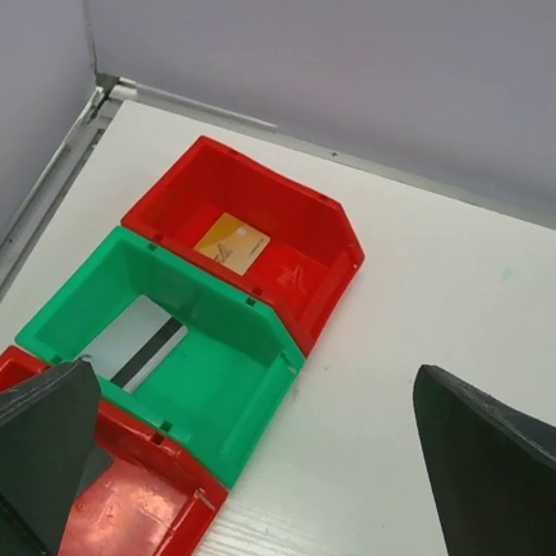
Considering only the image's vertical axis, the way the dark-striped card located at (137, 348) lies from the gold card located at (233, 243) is down.
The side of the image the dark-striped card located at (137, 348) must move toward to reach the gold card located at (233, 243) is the right.
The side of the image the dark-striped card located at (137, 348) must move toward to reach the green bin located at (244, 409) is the right.
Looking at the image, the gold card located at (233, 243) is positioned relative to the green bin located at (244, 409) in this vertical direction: up.
